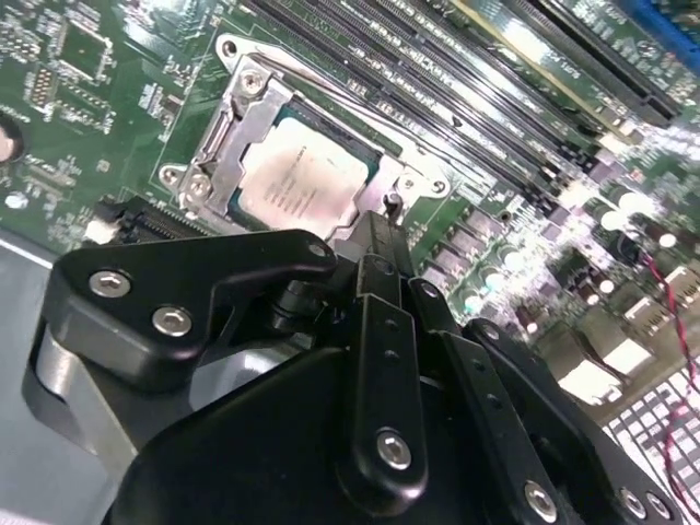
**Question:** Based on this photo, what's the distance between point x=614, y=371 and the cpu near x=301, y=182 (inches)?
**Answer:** Best guess: 6.2 inches.

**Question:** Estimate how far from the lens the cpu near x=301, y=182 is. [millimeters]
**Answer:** Estimated at 171 millimeters.

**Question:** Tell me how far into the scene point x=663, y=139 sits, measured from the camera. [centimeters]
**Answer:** Maybe 16.7 centimeters.

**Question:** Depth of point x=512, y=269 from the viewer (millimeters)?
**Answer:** 194 millimeters from the camera.

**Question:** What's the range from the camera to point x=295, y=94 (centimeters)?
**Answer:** 15.9 centimeters.

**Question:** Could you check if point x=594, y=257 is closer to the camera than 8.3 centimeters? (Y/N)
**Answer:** N

